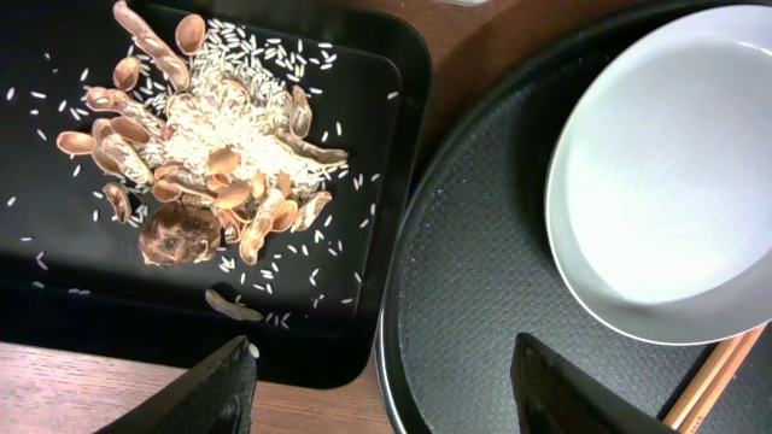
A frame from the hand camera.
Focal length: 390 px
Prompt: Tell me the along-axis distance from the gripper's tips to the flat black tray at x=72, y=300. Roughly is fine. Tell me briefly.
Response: Close to 11cm.

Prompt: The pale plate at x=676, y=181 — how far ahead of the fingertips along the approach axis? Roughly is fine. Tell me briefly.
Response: 15cm along the approach axis.

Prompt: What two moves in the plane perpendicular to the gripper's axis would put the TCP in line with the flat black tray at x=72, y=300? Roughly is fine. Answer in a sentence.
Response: You'd move 18cm left and 7cm down.

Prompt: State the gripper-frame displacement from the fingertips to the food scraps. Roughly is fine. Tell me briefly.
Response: About 9cm left, 1cm up and 13cm forward.

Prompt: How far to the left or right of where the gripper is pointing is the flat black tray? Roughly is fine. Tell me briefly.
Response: 18cm left or so.

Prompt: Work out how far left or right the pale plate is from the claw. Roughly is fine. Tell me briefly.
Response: Probably 17cm right.

